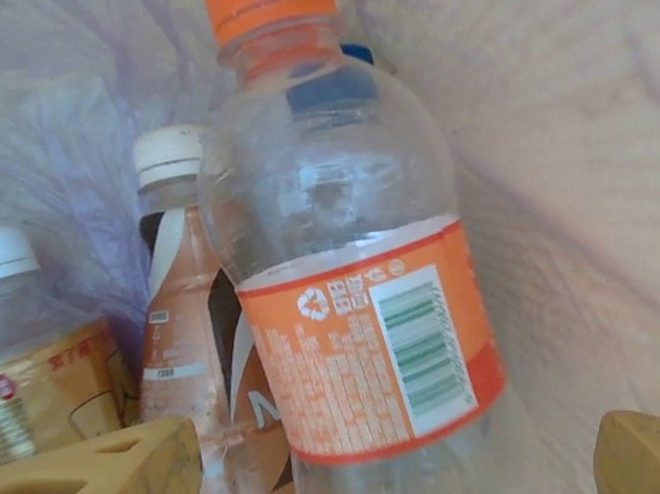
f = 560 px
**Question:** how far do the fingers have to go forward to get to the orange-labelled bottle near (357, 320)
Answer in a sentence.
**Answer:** The orange-labelled bottle near (357, 320) lies ahead of the gripper tips, along the gripper axis, by 0.026m.

